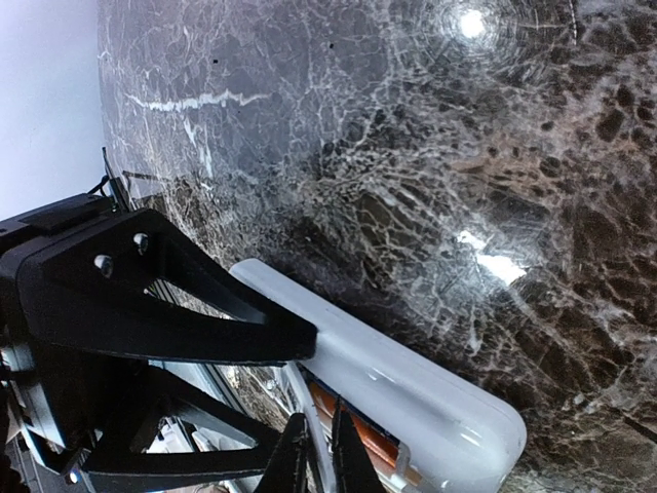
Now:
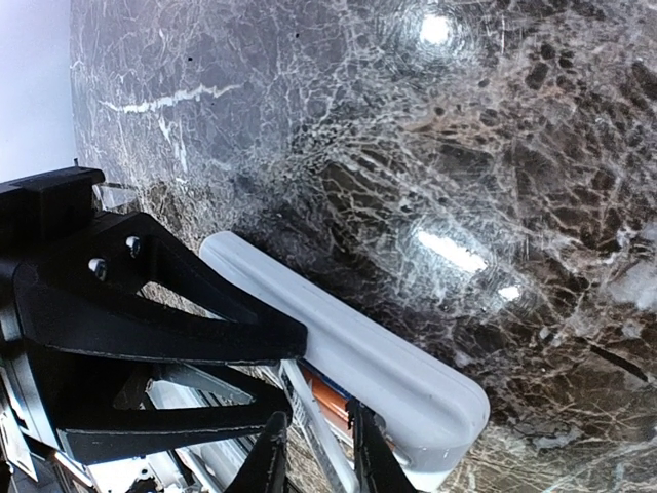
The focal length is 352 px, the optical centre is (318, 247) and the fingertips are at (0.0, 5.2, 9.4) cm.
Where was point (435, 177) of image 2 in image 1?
[482, 225]
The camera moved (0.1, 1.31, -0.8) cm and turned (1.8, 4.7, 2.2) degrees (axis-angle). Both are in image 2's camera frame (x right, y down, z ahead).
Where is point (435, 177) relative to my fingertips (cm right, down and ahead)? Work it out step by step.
In image 1: (482, 225)
Lens distortion: large, but it has little effect on this depth
With the camera's turn undone = (482, 225) rotated by (-1.8, -4.7, -2.2) degrees = (447, 231)
Shift in y = 231 − 177 = 54 px
Pixels from centre = 231 − 247 = -16 px
Depth = (focal length × move down − pixels from centre × move ahead) ÷ shift = (352 × 1.31 − (-16) × (-0.8)) ÷ 54 = (461.12 − 12.8) ÷ 54 = 448.32 ÷ 54 = 8.3 cm
Right of the camera = (x − centre x) × depth ÷ focal length = (435 − 318) × 8.3 ÷ 352 = 2.8 cm
Down from the camera = (y − centre y) × depth ÷ focal length = (177 − 247) × 8.3 ÷ 352 = -1.7 cm
Offset = (right, down, depth) − fingertips = (2.8, -1.7, 8.3) − (0.0, 5.2, 9.4) = (2.8, -6.9, -1.1) cm
If I closed now, would that point be between the fingertips? no
